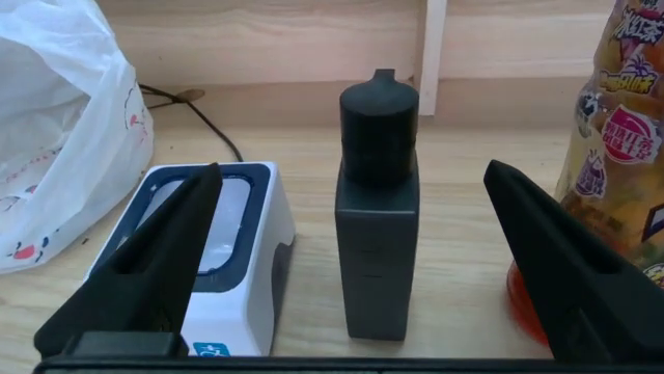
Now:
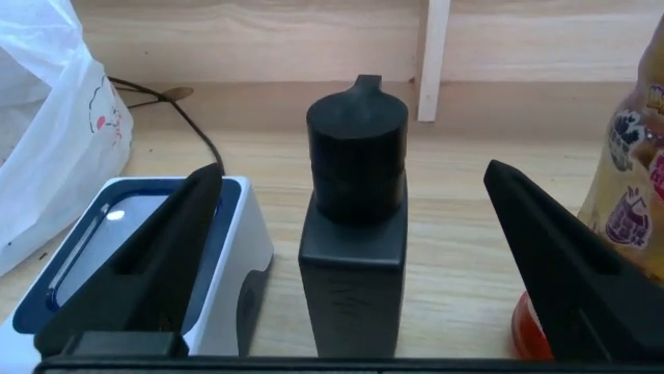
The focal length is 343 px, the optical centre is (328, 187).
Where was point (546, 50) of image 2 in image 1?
[535, 47]
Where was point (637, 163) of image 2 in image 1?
[594, 130]
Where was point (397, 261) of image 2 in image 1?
[413, 212]
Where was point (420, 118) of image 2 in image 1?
[420, 113]
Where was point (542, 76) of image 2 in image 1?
[532, 71]
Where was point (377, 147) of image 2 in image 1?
[396, 121]
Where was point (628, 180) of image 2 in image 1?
[589, 144]
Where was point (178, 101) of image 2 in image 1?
[193, 102]
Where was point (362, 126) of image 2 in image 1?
[385, 106]
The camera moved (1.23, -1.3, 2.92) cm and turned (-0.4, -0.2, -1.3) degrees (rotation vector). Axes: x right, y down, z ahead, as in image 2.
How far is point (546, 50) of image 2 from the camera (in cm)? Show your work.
Same point in image 1: (535, 47)
Lens distortion: small
With the camera's turn undone = (535, 47) rotated by (0.4, 0.2, 1.3) degrees = (540, 49)
Shift in x = 540 - 546 = -6 px, too small to triangulate
Depth ≈ 37.2 cm
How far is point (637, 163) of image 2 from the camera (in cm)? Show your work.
Same point in image 1: (594, 130)
Lens distortion: small
With the camera's turn undone = (594, 130) rotated by (0.4, 0.2, 1.3) degrees = (597, 133)
Shift in x = 597 - 637 = -40 px
Pixels from centre = 597 - 328 = 269 px
Depth = (focal length · move right - pixels from centre · move ahead) / shift = (343 · 1.23 - 269 · 2.92) / (-40) = (421.89 - 785.48) / (-40) = -363.59 / (-40) = 9.1 cm
